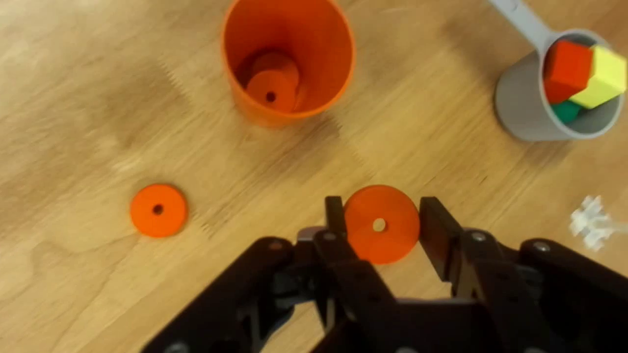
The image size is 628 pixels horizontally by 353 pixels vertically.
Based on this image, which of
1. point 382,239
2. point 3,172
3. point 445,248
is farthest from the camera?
point 3,172

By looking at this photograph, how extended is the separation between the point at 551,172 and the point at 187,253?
340 millimetres

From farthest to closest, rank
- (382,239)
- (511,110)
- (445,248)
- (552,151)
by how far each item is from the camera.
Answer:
(552,151)
(511,110)
(382,239)
(445,248)

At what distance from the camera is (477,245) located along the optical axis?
0.121m

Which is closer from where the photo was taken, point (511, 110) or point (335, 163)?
point (335, 163)

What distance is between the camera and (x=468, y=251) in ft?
0.382

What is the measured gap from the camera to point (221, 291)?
0.317 feet

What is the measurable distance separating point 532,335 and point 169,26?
283 mm

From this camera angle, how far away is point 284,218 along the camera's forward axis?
0.916 ft

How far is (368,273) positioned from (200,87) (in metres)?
0.218

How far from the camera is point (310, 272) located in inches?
4.64

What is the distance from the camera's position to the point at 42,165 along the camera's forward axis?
0.239 metres

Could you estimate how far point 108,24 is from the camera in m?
0.254

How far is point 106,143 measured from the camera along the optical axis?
249 mm

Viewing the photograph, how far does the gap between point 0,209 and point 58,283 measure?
60mm

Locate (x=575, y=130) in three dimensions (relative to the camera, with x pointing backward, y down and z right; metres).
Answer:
(-0.309, -0.041, 0.222)

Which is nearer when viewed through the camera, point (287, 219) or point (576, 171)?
point (287, 219)

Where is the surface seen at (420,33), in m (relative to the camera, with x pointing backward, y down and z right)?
(-0.320, -0.129, 0.093)

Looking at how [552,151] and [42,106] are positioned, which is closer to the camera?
[42,106]

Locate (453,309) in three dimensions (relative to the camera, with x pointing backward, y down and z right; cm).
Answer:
(-9.4, 3.4, 3.6)

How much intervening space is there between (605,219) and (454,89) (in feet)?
0.693

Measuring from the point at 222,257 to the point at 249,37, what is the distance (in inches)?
6.17

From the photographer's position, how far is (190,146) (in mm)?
264
